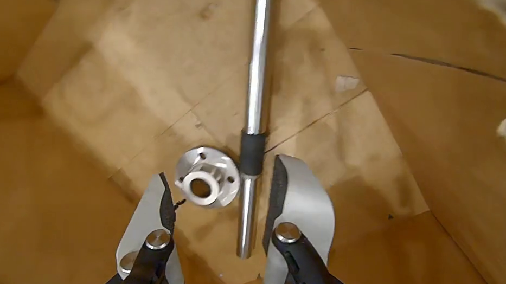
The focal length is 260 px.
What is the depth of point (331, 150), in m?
0.195
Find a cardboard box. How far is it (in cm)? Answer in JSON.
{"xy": [49, 228], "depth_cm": 18.2}
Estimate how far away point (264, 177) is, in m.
0.215
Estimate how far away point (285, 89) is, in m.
0.179
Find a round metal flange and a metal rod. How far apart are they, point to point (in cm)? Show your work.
Round metal flange: at (208, 184), depth ≈ 21.2 cm
Metal rod: at (257, 70), depth ≈ 16.3 cm
Difference in the image plane ≈ 8.3 cm
Depth difference = 21.2 − 16.3 = 4.9 cm
Total distance = √(difference in the image plane² + depth difference²) = √(8.3² + 4.9²) = 9.6 cm
